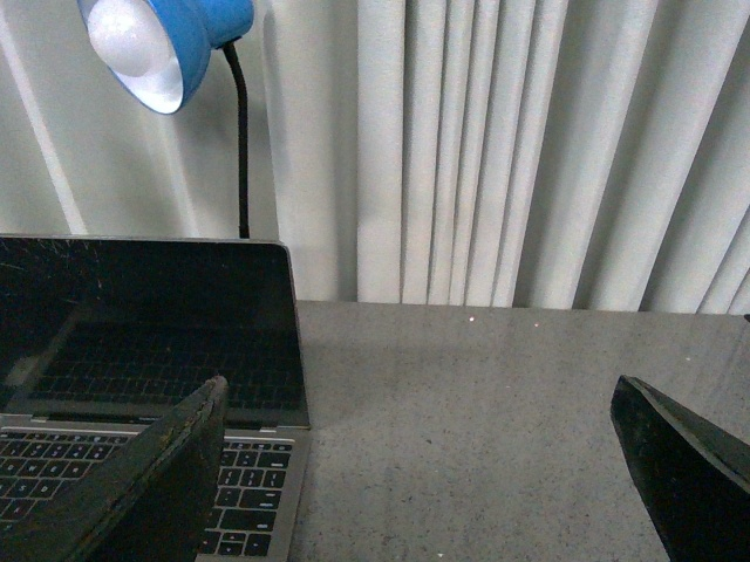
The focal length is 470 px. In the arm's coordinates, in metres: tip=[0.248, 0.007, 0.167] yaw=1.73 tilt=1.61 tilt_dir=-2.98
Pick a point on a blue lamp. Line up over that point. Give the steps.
Blue lamp: at (155, 43)
Going straight down, the gripper lands: below the picture
Gap right in the picture: about -0.175 m
Gap up in the picture: about 0.317 m
Picture right, in the arm's axes = (cos(yaw), sin(yaw)) = (cos(1.73), sin(1.73)) = (-0.159, 0.987)
Picture up, in the arm's axes = (-sin(yaw), cos(yaw)) = (-0.987, -0.159)
Move = gap right * picture right + gap up * picture up = -0.175 * (-0.159, 0.987) + 0.317 * (-0.987, -0.159) = (-0.285, -0.223) m
Target = tip + move = (0.248, 0.007) + (-0.285, -0.223) = (-0.037, -0.216) m
Length of the move = sqrt((-0.285)^2 + (-0.223)^2) = 0.362 m
Lined up before the move (within 0.02 m)? 0.362 >= 0.02, so no
